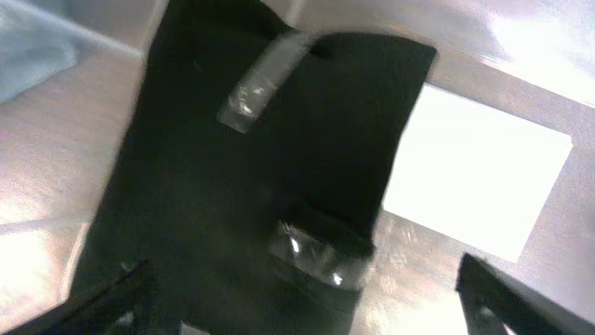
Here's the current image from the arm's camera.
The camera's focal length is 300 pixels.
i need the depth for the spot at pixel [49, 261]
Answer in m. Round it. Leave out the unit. 0.20
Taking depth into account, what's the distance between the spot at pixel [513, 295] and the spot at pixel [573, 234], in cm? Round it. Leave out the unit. 14
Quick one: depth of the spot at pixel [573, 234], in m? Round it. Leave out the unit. 0.17
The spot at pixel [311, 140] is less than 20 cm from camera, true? yes
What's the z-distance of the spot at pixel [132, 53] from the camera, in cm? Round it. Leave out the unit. 19
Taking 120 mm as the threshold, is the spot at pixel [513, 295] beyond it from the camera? no
